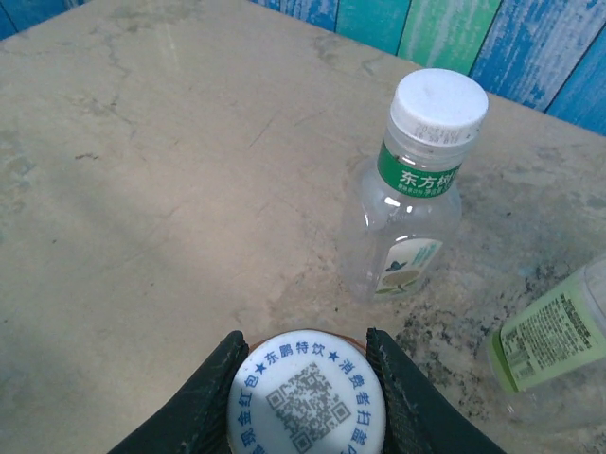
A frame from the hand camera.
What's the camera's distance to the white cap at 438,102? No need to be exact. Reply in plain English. It's about 154 mm away.
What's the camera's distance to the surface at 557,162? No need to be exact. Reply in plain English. It's about 362 mm away.
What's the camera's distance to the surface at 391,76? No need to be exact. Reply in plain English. It's about 437 mm away.
